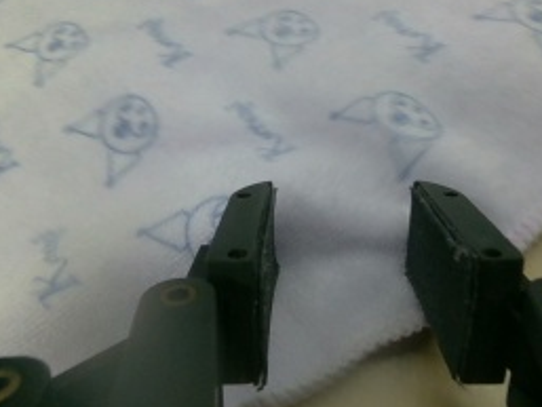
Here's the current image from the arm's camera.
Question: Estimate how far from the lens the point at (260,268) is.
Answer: 7.8 centimetres or so.

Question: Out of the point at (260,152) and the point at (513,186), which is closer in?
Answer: It's the point at (513,186).

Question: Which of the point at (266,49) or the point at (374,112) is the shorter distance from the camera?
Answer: It looks like the point at (374,112) is nearer.

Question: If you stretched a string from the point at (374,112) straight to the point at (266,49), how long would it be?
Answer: Around 5.5 centimetres.

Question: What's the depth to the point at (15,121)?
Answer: Looks like 17.3 centimetres.

